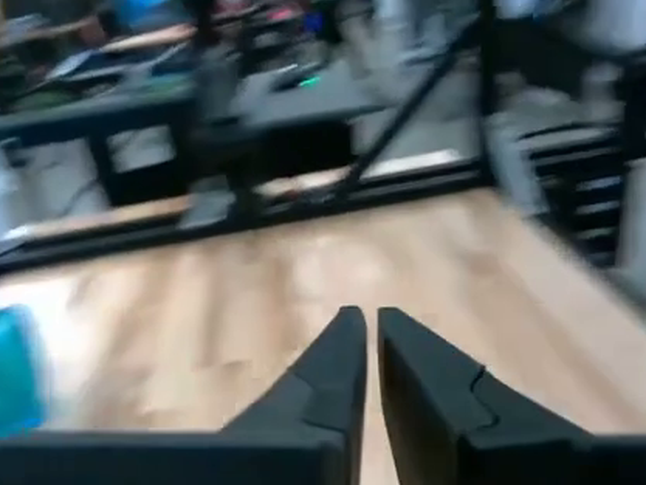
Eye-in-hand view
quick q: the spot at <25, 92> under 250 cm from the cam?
Yes.
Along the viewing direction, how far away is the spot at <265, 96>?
117.2 cm.
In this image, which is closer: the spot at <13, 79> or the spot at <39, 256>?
The spot at <39, 256>.
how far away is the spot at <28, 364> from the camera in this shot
40.6 cm.
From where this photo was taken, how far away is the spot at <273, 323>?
51.2 cm.
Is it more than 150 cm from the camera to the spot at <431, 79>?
No.
